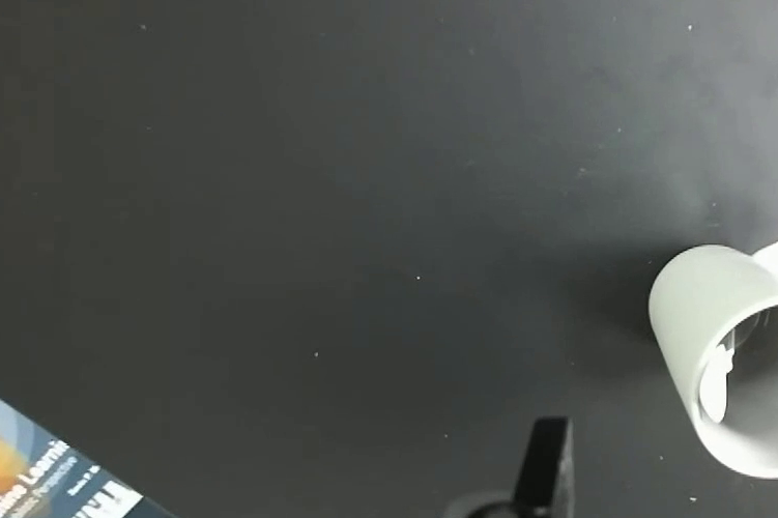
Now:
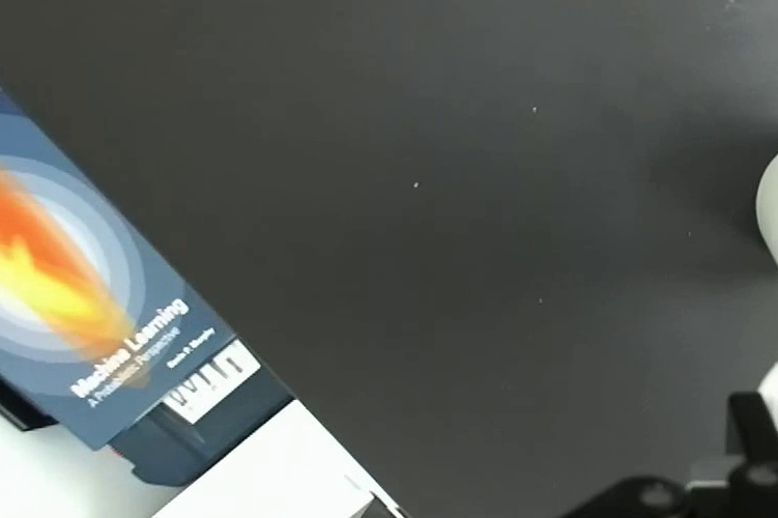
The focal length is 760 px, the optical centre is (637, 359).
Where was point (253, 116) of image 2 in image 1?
[149, 313]
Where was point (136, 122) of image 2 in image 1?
[30, 333]
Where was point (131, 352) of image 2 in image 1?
[27, 487]
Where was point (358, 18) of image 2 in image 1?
[241, 217]
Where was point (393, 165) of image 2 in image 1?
[292, 338]
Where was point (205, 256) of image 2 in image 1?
[118, 441]
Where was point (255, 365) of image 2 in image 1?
hidden
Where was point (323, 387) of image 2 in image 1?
out of view
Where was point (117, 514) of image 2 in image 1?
out of view
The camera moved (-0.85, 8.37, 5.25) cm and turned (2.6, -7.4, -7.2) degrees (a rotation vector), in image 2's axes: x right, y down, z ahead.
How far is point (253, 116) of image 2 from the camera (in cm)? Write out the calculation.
Match in image 1: (149, 313)
Lens distortion: small
Without the rotation = (149, 313) rotated by (-2.6, 7.4, 7.2) degrees = (285, 299)
Shift in y = 299 - 116 = 183 px
Pixels from centre = 299 - 359 = -60 px
Depth = (focal length × move down - pixels from centre × move ahead) / shift = (760 × 8.37 - (-60) × 5.25) / 183 = (6361.2 - (-315)) / 183 = 6676.2 / 183 = 36.5 cm
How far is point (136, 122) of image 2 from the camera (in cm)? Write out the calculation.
Match in image 1: (30, 333)
Lens distortion: small
Without the rotation = (30, 333) rotated by (-2.6, 7.4, 7.2) degrees = (183, 305)
Shift in y = 305 - 122 = 183 px
Pixels from centre = 305 - 359 = -54 px
Depth = (focal length × move down - pixels from centre × move ahead) / shift = (760 × 8.37 - (-54) × 5.25) / 183 = (6361.2 - (-283.5)) / 183 = 6644.7 / 183 = 36.3 cm
